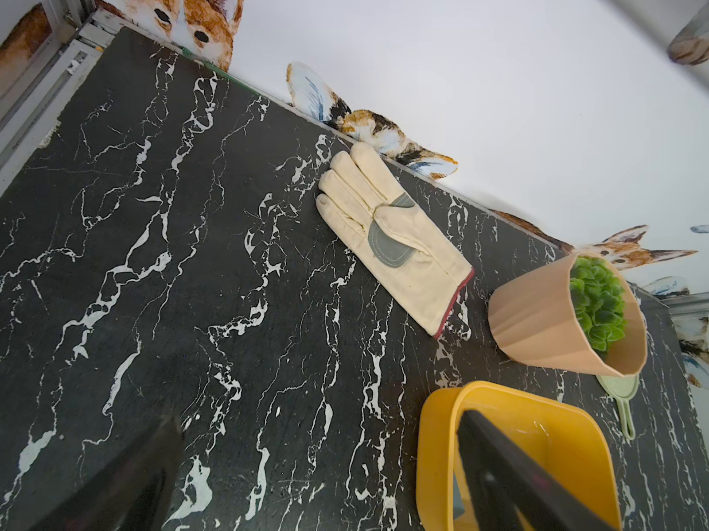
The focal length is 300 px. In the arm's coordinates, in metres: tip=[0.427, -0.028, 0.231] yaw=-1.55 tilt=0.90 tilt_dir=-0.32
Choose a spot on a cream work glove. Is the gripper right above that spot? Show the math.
Cream work glove: at (366, 207)
Where the gripper would land: (234, 395)
Gap right in the picture: about 0.145 m
Gap up in the picture: about 0.213 m
Picture right, in the arm's axes = (cos(yaw), sin(yaw)) = (cos(-1.55), sin(-1.55)) = (0.021, -1.000)
Picture up, in the arm's axes = (-sin(yaw), cos(yaw)) = (1.000, 0.021)
Move = gap right * picture right + gap up * picture up = 0.145 * (0.021, -1.000) + 0.213 * (1.000, 0.021) = (0.216, -0.141) m
Target = tip + move = (0.427, -0.028) + (0.216, -0.141) = (0.643, -0.169) m
Length of the move = sqrt(0.216^2 + (-0.141)^2) = 0.258 m
Lined up (within 0.02 m)? 0.258 >= 0.02, so no
